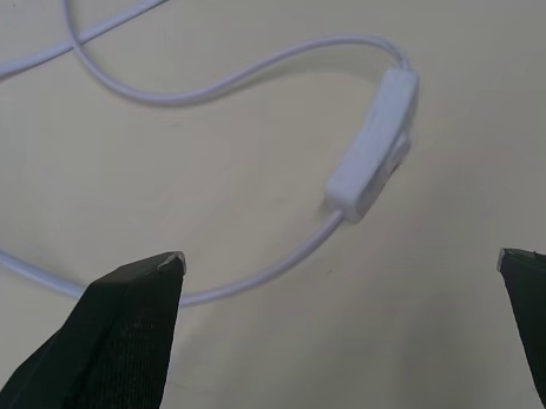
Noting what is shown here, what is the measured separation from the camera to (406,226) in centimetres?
17.1

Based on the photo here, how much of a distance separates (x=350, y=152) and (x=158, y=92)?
0.353 ft

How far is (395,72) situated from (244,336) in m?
0.11

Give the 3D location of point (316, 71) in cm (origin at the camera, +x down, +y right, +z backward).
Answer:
(-6.1, 2.0, -21.4)

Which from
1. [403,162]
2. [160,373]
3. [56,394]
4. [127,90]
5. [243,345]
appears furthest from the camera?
[127,90]

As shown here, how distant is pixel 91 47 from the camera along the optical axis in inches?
9.83

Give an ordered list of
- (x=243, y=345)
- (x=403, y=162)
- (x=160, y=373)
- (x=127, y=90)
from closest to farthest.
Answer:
(x=160, y=373) < (x=243, y=345) < (x=403, y=162) < (x=127, y=90)

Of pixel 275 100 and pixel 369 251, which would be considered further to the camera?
pixel 275 100

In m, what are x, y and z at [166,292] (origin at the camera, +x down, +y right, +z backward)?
(0.018, -0.021, -0.094)

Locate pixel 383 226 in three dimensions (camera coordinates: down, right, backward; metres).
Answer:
(0.008, 0.042, -0.173)

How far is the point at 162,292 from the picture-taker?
90 mm

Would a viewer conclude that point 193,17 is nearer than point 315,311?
No

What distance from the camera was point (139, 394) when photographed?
0.08 metres

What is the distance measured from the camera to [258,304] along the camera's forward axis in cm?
16.4

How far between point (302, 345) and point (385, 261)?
4.3 centimetres

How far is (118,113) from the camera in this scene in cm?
22.4

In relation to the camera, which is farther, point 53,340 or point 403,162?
point 403,162

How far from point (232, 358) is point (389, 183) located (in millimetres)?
89

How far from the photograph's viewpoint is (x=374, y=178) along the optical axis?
166 millimetres

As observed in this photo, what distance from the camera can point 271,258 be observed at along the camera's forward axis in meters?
0.17

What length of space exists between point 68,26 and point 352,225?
0.631 ft

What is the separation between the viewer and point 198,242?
18.4 cm

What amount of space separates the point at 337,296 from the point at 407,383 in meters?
0.04
